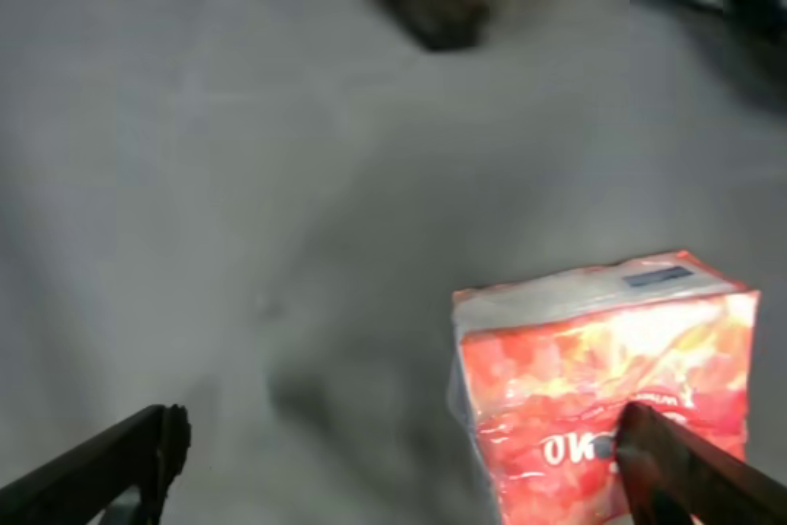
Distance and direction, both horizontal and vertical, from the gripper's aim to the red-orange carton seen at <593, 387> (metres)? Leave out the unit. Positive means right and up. [+0.039, +0.011]
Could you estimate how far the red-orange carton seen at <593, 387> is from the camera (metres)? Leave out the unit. 0.091
